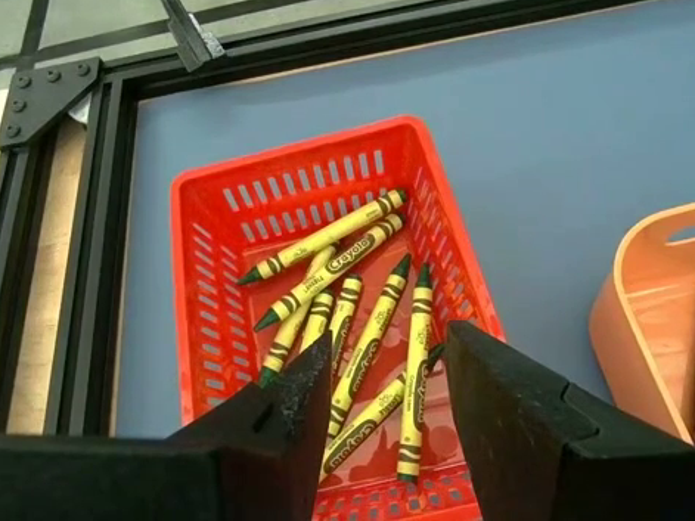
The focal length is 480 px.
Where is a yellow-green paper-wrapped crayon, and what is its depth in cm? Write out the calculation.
Position in the image: (422, 300)
Opposite edges: (407, 481), (425, 265)
Span in pixels = √((425 - 407)² + (481 - 265)²) = 217 px
Actual span ≈ 9.2 cm
Distance = focal length × actual span / span in pixels = 480 × 9.2 / 217 = 20.4 cm
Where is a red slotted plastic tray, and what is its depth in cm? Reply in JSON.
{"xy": [258, 198], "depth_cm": 22.7}
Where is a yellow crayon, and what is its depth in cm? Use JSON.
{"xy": [281, 346], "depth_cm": 22.1}
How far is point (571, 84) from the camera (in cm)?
27.4
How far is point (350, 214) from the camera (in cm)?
23.4
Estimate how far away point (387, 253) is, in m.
0.242
